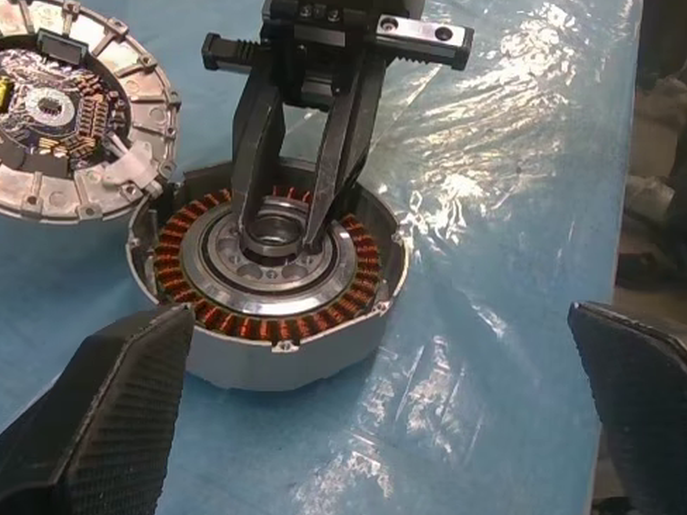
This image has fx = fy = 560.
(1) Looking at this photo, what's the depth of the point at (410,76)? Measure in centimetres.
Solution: 39.0 cm
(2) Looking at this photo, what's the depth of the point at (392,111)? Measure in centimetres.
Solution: 34.8 cm
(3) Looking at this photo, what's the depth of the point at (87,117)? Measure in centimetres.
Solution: 20.0 cm
